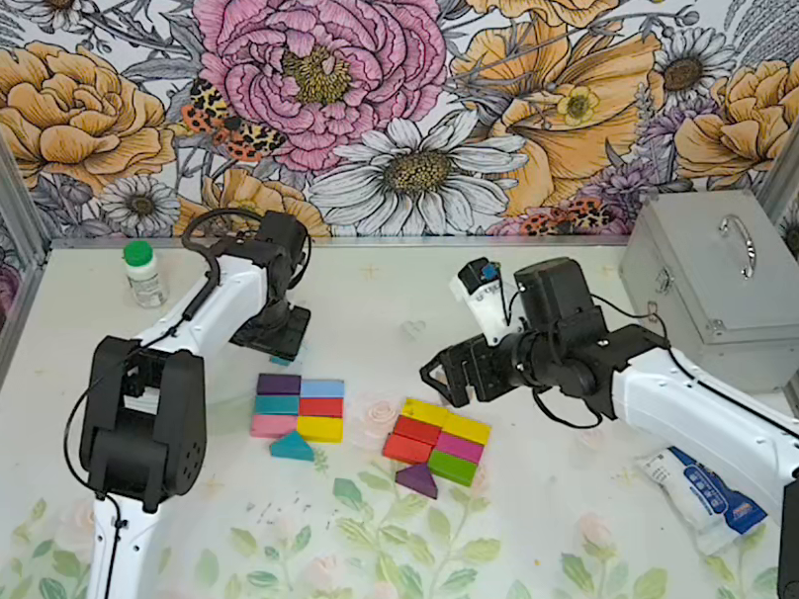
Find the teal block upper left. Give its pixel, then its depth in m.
(294, 446), 0.980 m
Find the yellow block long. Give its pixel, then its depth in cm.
(453, 424), 101.9 cm
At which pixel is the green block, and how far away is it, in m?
(442, 465), 0.978 m
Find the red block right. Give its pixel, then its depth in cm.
(421, 432), 100.2 cm
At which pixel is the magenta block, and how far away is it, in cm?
(452, 444), 98.9 cm
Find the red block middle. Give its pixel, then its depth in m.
(396, 446), 0.985 m
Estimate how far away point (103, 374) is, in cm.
63.0
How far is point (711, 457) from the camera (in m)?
0.57
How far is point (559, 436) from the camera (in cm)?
100.8
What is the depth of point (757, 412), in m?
0.55
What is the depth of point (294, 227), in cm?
91.9
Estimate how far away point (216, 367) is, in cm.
108.1
